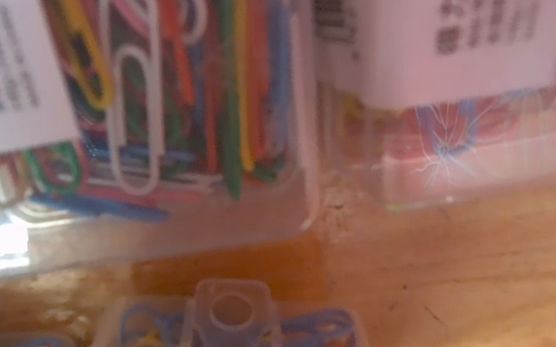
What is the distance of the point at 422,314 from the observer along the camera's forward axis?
99 mm

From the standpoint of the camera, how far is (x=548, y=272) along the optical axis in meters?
0.10

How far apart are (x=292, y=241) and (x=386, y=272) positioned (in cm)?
2.3

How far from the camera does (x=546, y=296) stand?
4.05 inches

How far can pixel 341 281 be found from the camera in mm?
92

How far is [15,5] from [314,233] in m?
0.06

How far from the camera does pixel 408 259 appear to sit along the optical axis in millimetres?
92

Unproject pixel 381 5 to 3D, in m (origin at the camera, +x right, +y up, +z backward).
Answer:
(0.011, 0.017, -0.047)

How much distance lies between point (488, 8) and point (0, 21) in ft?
0.17

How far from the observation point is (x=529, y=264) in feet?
0.32

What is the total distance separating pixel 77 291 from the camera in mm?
82

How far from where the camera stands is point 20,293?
80 mm

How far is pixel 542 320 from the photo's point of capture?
4.18 inches

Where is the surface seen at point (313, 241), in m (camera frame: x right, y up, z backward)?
(0.007, -0.013, -0.087)

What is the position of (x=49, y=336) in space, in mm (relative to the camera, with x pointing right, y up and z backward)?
(-50, -33, -83)
